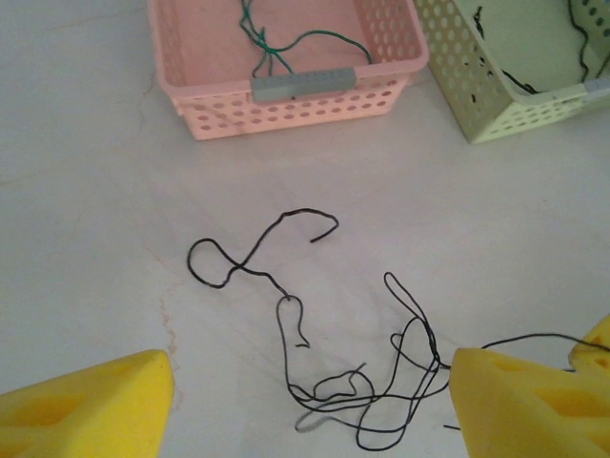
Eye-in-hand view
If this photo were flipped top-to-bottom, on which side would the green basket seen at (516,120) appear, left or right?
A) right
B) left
A
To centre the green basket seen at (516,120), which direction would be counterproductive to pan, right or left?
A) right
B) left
B
